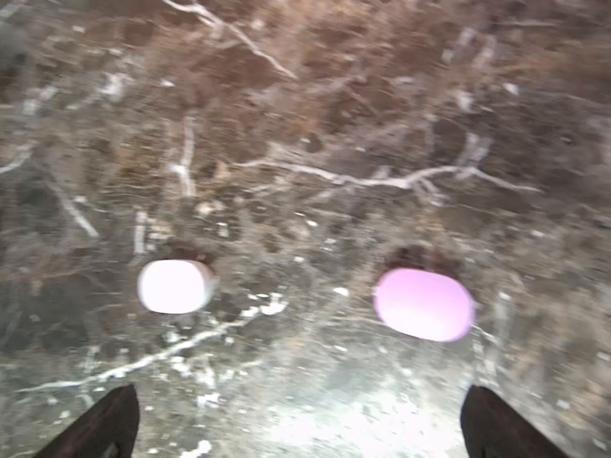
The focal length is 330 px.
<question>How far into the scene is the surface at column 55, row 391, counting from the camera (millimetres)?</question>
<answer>327</answer>
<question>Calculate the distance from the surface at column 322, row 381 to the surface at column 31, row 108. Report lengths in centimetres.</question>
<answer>40.7</answer>
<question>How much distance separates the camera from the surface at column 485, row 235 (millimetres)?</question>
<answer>234</answer>
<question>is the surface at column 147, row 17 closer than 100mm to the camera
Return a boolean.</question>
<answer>False</answer>
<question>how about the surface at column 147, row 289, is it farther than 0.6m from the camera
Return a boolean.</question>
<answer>False</answer>
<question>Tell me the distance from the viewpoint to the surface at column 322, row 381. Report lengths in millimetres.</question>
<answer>259</answer>
